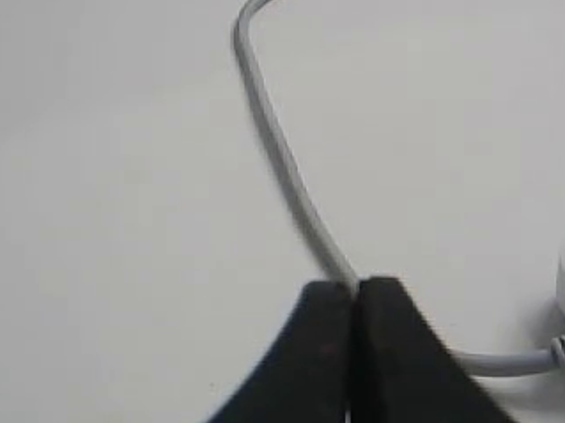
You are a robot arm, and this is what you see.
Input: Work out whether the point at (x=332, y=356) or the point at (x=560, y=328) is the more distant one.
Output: the point at (x=560, y=328)
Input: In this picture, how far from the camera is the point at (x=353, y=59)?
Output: approx. 42.9 cm
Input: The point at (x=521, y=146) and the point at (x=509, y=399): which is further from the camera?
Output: the point at (x=521, y=146)
